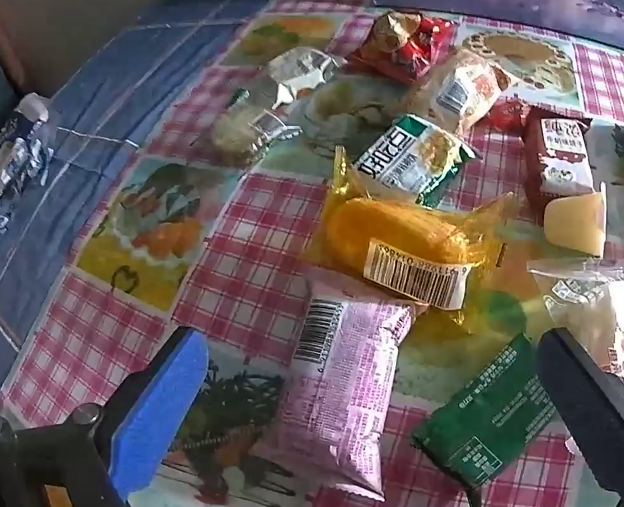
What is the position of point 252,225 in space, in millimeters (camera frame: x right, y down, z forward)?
(-40, -18, 260)

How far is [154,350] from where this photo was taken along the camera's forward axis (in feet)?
0.752

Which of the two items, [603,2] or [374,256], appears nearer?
[374,256]

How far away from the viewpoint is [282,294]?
23.0 centimetres

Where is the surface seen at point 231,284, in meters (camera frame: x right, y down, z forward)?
(-0.051, 0.020, 0.241)

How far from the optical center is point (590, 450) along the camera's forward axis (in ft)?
0.210

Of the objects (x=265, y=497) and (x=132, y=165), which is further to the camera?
(x=132, y=165)

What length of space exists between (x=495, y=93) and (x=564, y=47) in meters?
0.146

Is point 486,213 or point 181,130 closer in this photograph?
point 486,213

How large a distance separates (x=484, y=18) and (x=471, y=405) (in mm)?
394

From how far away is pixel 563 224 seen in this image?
7.29 inches

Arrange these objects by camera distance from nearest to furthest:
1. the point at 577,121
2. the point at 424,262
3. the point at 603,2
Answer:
the point at 424,262
the point at 577,121
the point at 603,2

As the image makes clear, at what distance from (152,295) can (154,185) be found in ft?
0.336

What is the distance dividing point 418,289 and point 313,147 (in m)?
0.152

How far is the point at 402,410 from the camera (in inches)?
7.16

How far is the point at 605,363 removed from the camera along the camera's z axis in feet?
0.406

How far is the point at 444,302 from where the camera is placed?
17.6 centimetres

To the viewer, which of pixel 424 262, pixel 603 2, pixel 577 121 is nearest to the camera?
pixel 424 262

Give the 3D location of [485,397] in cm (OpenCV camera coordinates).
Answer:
(7.5, 6.6, 15.3)

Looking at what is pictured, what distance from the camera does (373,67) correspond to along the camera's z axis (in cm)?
30.6

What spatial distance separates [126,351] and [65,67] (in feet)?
3.728

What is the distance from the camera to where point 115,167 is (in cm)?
33.0

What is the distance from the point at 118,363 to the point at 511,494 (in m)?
0.241
